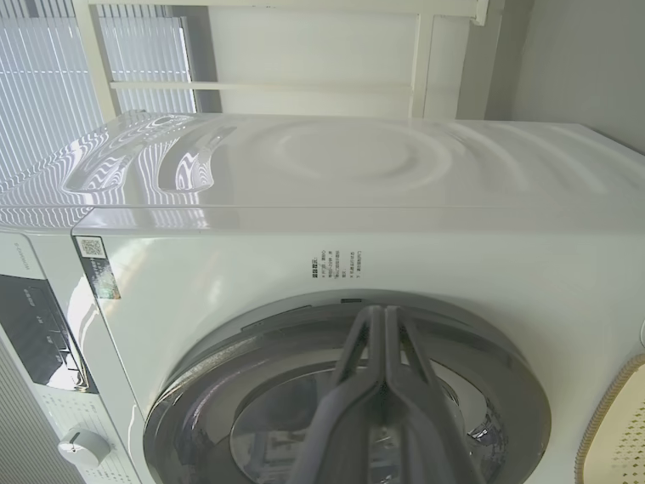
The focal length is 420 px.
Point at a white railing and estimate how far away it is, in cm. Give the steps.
Location: (424, 6)
Edges: (80, 33), (432, 33)
Span in pixels = 432 - 80 = 352 px
Real span ≈ 92.8 cm
Distance = focal length · real span / span in pixels = 420 · 92.8 / 352 = 110.7 cm
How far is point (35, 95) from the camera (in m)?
1.216
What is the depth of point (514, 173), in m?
0.532
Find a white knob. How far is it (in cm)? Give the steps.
Location: (84, 446)
Edges: (64, 437), (103, 459)
Span in pixels = √((103 - 64)² + (459 - 437)²) = 45 px
Real span ≈ 5.3 cm
Distance = focal length · real span / span in pixels = 420 · 5.3 / 45 = 49.5 cm
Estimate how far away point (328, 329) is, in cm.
39.4
